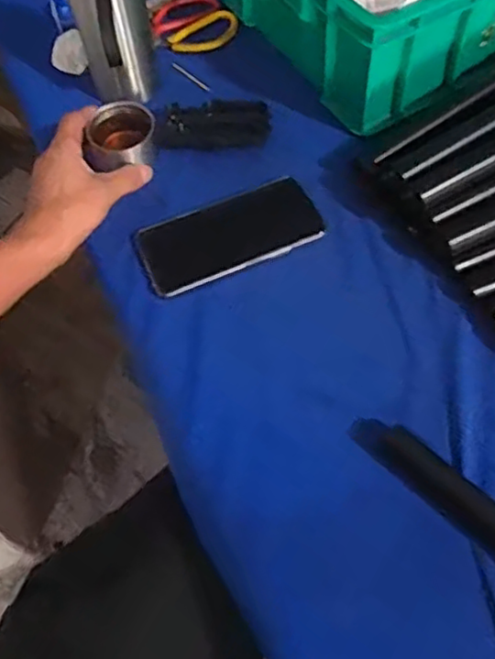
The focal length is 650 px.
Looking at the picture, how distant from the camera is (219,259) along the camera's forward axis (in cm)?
58.1

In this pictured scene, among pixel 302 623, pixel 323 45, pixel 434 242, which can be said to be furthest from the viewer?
pixel 323 45

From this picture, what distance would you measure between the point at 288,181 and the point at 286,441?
0.796 ft

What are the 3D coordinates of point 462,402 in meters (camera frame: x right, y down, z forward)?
(0.160, 0.050, 0.514)

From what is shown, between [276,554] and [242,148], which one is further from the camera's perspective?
[242,148]

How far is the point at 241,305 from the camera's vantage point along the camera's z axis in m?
0.565

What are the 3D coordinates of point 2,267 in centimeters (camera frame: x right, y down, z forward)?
(-18.9, -4.9, 49.7)

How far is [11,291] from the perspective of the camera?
20.04 inches

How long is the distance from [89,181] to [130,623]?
0.341 m

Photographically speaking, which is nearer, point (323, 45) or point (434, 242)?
point (434, 242)

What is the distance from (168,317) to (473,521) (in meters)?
0.269

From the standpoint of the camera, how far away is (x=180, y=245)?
0.592 meters

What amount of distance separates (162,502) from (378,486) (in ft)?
0.556

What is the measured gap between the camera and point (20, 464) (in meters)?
1.238

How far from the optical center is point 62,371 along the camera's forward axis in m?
1.490

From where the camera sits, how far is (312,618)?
488mm

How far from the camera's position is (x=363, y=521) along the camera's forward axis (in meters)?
0.498

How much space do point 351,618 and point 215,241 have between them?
0.303 m

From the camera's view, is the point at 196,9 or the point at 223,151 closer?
the point at 223,151

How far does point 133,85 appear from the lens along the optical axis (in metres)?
0.657

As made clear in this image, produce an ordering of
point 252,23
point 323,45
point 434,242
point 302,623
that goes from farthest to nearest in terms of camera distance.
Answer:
point 252,23 → point 323,45 → point 434,242 → point 302,623

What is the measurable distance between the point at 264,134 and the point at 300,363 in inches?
9.46

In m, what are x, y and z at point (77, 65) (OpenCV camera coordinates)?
(-0.197, -0.304, 0.704)
